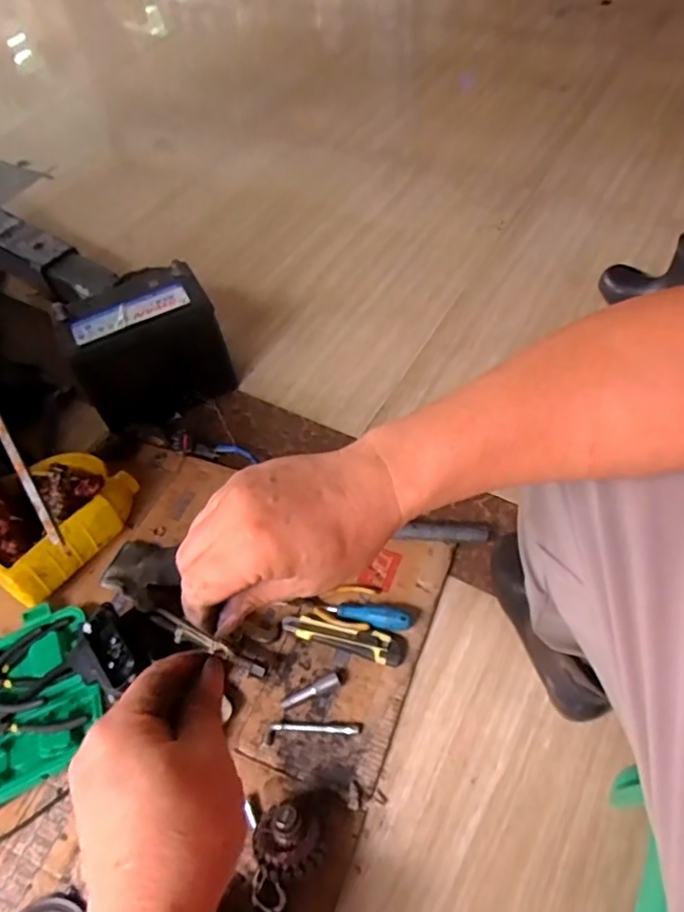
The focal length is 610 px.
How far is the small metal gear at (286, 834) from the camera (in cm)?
64.8
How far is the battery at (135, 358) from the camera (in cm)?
103.0
